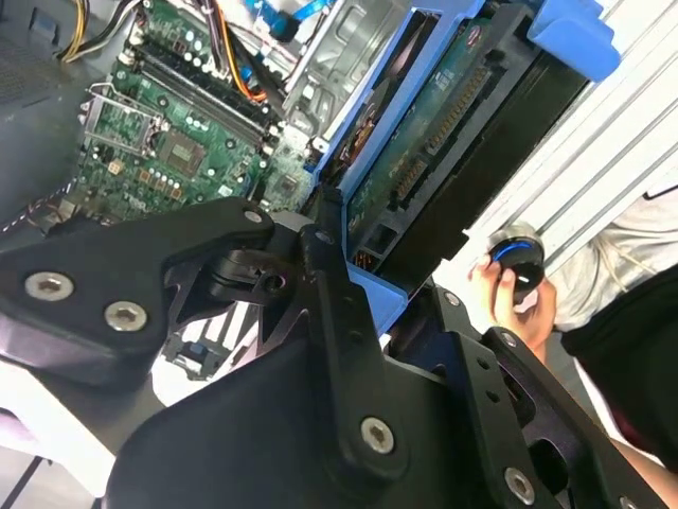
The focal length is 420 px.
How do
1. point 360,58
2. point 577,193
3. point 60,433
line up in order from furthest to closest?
point 577,193 → point 360,58 → point 60,433

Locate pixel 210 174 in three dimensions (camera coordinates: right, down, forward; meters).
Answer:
(-0.135, -0.083, 0.446)

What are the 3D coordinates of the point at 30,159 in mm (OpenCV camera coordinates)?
(-264, -80, 357)

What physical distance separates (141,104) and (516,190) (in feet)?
1.318

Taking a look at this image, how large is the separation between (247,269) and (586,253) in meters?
0.822

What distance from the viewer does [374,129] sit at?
15.3 cm

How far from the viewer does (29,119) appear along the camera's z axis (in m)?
0.321

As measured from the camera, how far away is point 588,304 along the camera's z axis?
79.7 centimetres

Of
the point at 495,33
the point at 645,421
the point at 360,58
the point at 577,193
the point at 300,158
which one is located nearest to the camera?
the point at 495,33

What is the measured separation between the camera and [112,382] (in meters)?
0.064

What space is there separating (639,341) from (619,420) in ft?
0.629

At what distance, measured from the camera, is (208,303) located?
0.340 feet

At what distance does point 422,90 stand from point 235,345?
38.8 centimetres

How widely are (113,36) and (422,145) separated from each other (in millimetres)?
392

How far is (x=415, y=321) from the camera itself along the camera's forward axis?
4.95 inches

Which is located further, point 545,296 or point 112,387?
point 545,296

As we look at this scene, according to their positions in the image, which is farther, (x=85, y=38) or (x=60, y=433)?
(x=85, y=38)

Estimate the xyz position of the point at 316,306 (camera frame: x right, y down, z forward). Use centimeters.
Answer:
(-0.4, 1.1, 8.6)

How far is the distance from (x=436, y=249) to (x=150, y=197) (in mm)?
426

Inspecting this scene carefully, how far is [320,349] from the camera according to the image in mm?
77

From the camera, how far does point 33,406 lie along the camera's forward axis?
0.208 feet

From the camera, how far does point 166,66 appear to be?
0.388 m

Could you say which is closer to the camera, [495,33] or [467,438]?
[467,438]
